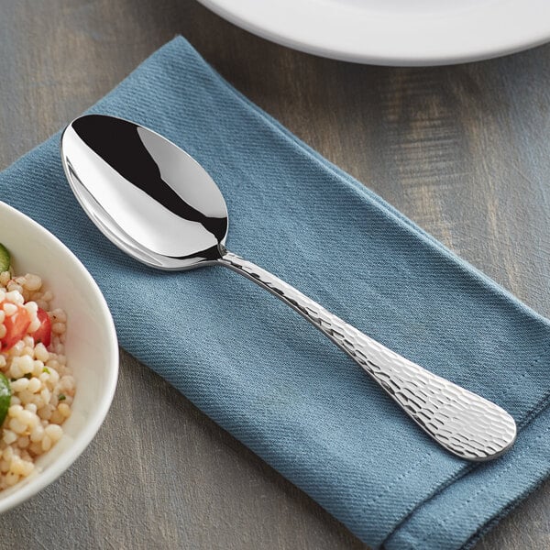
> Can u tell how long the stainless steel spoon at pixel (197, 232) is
about 17.8 centimetres
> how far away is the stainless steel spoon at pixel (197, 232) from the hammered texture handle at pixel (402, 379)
about 8.6 centimetres
